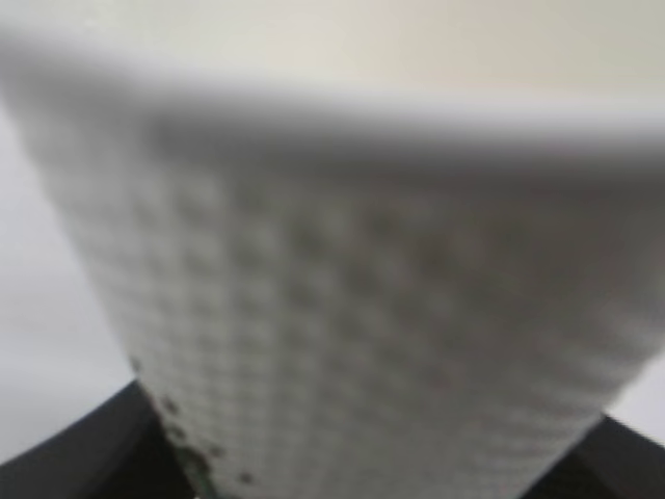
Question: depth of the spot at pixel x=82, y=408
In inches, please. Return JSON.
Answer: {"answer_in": 8.1}

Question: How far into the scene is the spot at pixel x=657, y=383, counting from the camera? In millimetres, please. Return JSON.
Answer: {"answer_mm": 241}

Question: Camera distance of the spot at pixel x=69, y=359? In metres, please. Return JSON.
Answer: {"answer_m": 0.221}

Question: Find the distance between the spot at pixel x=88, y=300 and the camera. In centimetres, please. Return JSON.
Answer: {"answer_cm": 24.6}

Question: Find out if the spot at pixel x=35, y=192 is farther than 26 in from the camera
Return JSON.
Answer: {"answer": false}

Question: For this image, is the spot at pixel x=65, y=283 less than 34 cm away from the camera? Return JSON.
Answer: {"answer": true}

